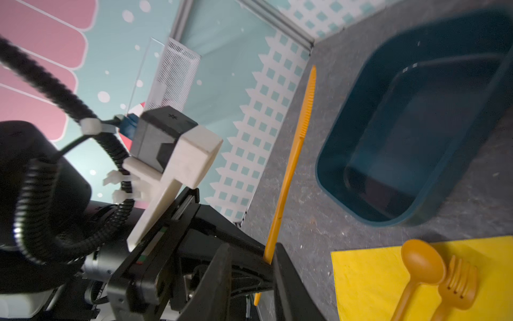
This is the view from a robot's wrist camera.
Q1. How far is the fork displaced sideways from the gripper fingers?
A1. Probably 20.8 centimeters to the right.

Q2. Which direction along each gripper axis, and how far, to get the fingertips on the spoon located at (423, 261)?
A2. The gripper should go 19.1 centimeters to the right, 10.1 centimeters down and 6.3 centimeters forward.

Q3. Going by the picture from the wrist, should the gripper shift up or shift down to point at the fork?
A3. The gripper should go down.

